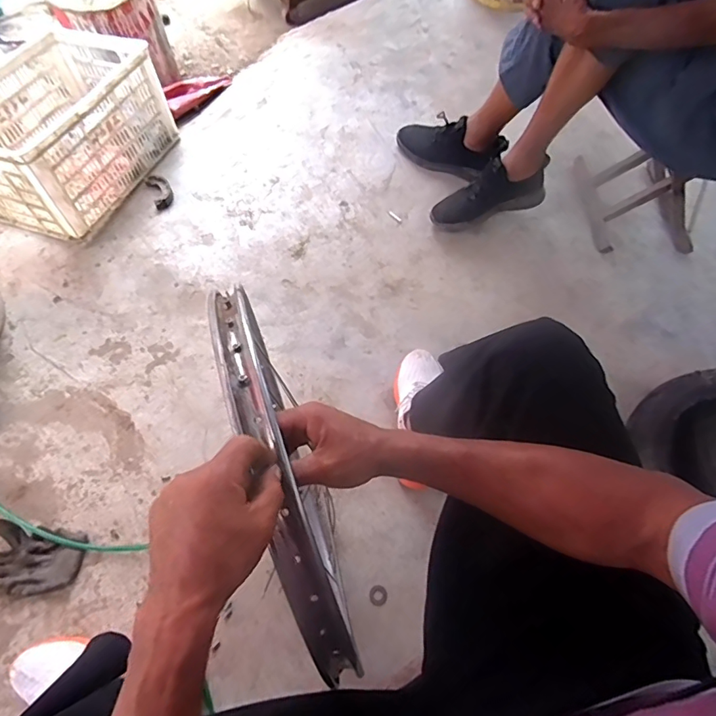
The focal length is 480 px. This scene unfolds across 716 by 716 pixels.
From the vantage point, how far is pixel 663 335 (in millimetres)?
1108

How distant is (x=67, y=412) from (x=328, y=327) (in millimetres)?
540

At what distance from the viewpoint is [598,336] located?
1.097 m

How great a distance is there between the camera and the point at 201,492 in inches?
12.99

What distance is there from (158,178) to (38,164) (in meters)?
0.289

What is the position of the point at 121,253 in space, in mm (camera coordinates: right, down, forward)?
(-537, -236, 1081)

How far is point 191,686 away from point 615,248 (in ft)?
4.056

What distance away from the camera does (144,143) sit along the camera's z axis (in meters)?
1.164

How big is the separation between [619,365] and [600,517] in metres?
0.810

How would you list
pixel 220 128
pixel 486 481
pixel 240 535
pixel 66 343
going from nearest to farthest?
pixel 240 535 → pixel 486 481 → pixel 66 343 → pixel 220 128

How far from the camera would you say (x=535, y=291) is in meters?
1.092

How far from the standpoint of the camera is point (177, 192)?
3.808 ft

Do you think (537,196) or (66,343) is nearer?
(66,343)

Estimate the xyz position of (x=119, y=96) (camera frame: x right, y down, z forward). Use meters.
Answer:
(-0.541, -0.593, 1.082)

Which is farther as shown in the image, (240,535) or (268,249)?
(268,249)

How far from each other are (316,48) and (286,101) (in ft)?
0.833

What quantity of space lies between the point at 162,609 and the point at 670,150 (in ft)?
3.699

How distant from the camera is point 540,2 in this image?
2.689 ft

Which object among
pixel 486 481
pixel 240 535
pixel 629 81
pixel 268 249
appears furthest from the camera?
pixel 268 249

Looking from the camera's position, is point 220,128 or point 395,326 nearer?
point 395,326

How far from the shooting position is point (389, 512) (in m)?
0.876

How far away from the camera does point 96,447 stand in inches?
35.58

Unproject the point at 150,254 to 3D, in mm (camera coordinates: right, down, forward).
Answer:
(-473, -236, 1085)
